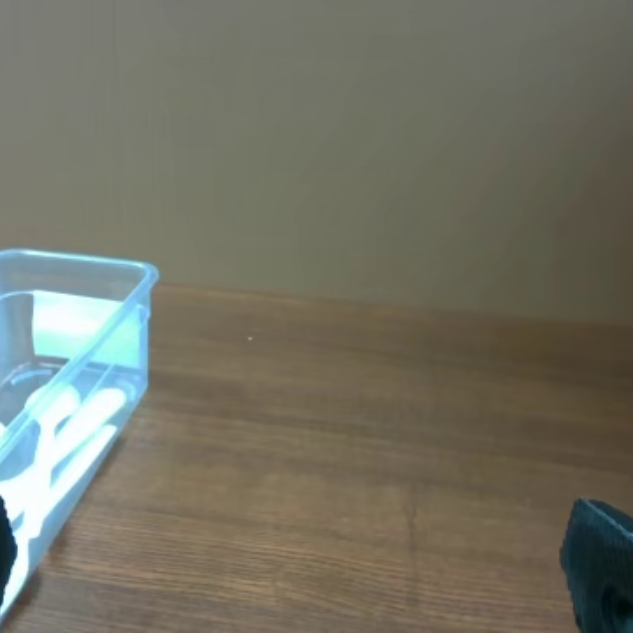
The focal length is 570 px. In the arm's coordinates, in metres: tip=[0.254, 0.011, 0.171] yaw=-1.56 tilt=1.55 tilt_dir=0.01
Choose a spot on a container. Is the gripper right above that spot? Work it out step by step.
Container: at (13, 345)
Where the gripper would land: below the picture
Gap right in the picture ≈ -0.209 m
Gap up in the picture ≈ 0.326 m
Picture right, in the arm's axes = (cos(yaw), sin(yaw)) = (cos(-1.56), sin(-1.56)) = (0.011, -1.000)
Picture up, in the arm's axes = (-sin(yaw), cos(yaw)) = (1.000, 0.011)
Move = gap right × picture right + gap up × picture up = -0.209 × (0.011, -1.000) + 0.326 × (1.000, 0.011) = (0.324, 0.213) m
New position = tip + move = (0.254, 0.011) + (0.324, 0.213) = (0.578, 0.224) m
Distance to move = √(0.324² + 0.213²) = 0.388 m
Lined up (within 0.02 m)? 0.388 ≥ 0.02, so no
